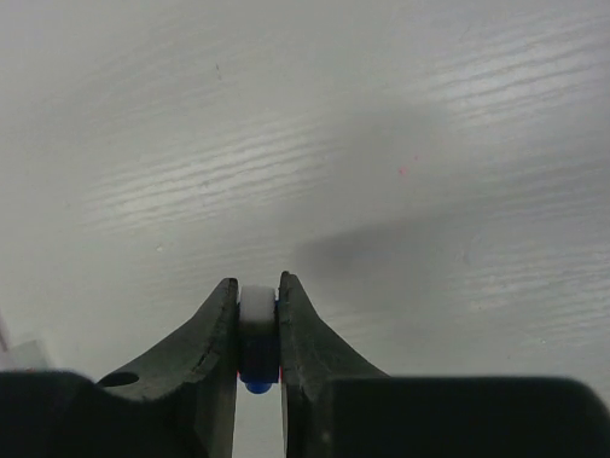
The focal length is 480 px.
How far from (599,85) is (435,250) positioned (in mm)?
74

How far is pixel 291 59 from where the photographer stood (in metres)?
0.172

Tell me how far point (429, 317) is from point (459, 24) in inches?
4.03

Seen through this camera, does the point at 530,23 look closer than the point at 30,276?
Yes

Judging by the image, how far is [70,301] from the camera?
0.685 feet

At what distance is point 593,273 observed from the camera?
0.166 metres

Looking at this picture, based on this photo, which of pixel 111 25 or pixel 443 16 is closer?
pixel 443 16

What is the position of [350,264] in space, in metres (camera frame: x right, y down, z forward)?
(0.017, 0.013, 0.181)

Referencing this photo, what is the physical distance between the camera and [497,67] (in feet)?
0.526

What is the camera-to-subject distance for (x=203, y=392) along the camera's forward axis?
7.1 cm

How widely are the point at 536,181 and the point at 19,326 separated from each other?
8.96 inches

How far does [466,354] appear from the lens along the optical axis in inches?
7.07

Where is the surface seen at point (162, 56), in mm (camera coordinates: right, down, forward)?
(-55, -67, 181)

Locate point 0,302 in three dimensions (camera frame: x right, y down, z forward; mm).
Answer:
(-144, 35, 216)

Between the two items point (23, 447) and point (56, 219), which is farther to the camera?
point (56, 219)

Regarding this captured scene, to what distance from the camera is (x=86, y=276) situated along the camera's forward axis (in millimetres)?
205

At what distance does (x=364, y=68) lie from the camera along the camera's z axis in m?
0.168

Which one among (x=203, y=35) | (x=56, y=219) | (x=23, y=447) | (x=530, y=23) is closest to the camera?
(x=23, y=447)

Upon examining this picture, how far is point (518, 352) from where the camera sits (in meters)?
0.176

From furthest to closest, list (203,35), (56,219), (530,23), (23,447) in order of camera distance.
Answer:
(56,219)
(203,35)
(530,23)
(23,447)

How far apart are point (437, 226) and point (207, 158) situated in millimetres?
90

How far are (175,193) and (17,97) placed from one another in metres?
0.083
